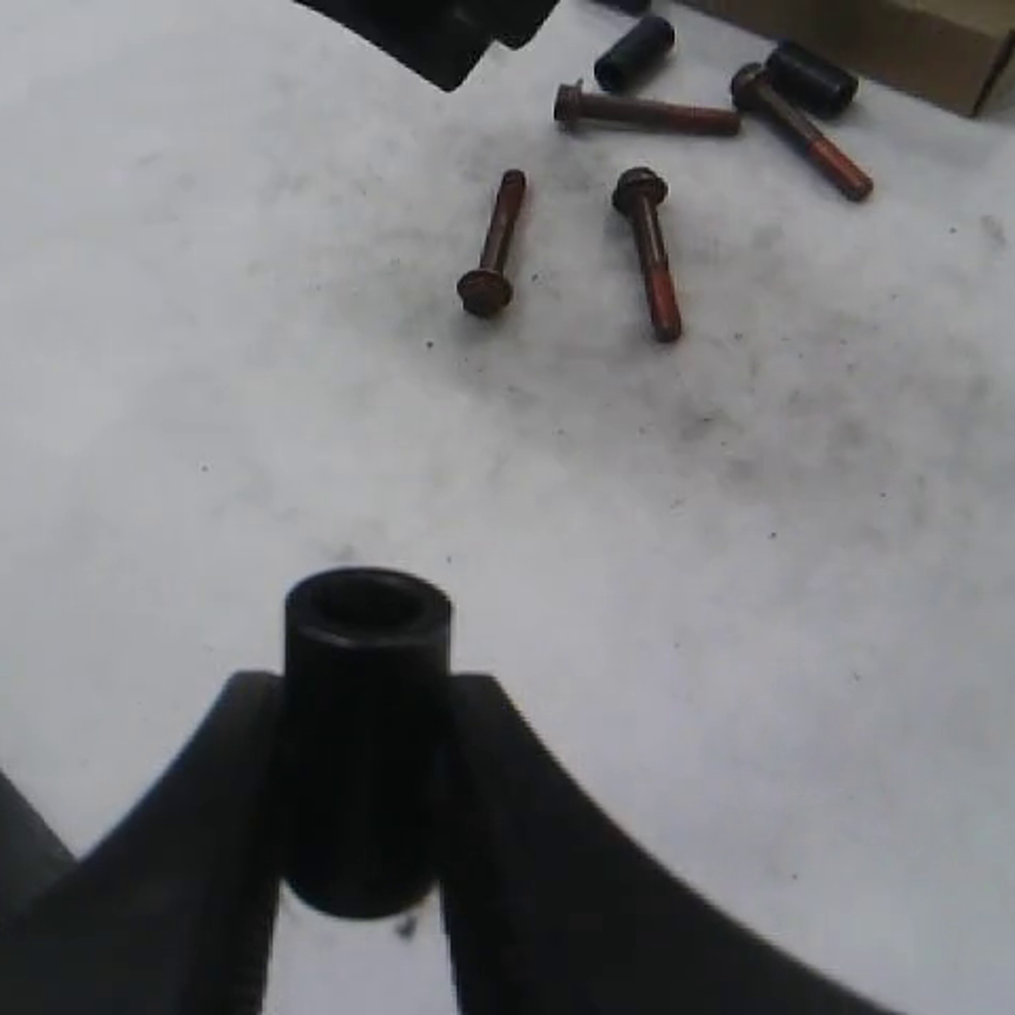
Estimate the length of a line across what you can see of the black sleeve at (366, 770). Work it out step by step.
Real span ≈ 3.7 cm
Endpoints: (366, 569), (366, 918)
Apparent span = 918 − 569 = 349 px
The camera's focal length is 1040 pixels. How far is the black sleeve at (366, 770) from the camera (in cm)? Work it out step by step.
Depth = focal length × real span / apparent span = 1040 × 3.7 / 349 = 11.0 cm
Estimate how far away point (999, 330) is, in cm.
36.3
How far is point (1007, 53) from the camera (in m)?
0.388
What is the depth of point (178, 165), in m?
0.459
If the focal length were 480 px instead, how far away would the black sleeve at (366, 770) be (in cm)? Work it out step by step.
Depth = focal length × real span / apparent span = 480 × 3.7 / 349 = 5.1 cm
